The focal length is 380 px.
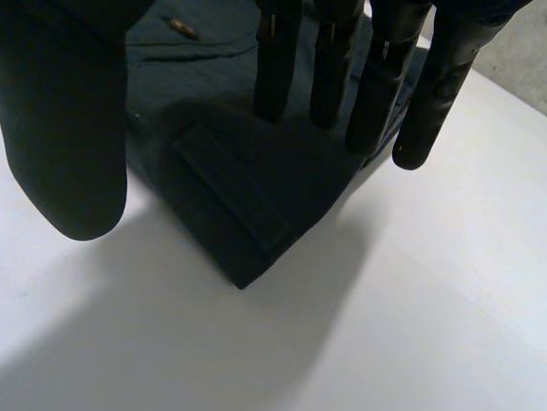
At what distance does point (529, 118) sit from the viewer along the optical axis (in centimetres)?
55.1

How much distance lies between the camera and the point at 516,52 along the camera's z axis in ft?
1.893

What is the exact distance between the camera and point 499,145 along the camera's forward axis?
47.7 cm

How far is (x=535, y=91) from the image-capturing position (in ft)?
1.926

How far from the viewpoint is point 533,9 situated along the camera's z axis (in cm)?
54.4

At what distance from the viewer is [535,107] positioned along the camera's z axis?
595 millimetres

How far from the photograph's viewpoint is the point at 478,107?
0.516m

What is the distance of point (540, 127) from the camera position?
21.55 inches
